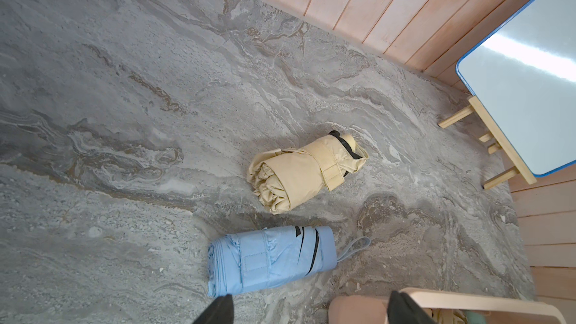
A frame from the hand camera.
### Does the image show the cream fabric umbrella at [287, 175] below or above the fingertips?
The cream fabric umbrella at [287, 175] appears above the fingertips in the image.

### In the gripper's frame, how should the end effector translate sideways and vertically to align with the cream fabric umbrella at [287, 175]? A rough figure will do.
Shift 1 inch to the left and 1 inch down.

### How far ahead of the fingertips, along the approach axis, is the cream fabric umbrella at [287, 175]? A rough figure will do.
Roughly 7 inches ahead of the tips.

